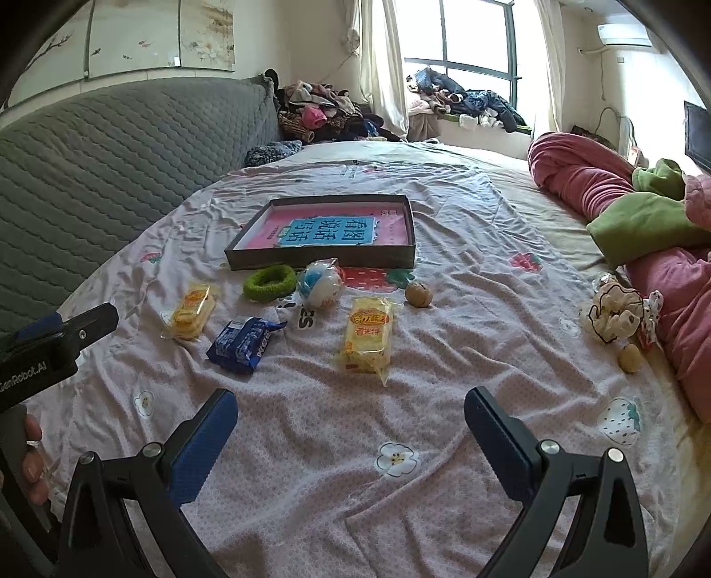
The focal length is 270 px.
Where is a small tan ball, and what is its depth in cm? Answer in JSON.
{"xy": [419, 294], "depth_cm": 30.2}
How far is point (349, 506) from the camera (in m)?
0.153
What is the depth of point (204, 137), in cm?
86.4
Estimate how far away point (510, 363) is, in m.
0.231
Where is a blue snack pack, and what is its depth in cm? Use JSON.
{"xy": [243, 340], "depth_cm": 25.6}
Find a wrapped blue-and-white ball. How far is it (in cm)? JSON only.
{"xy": [320, 284], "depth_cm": 28.6}
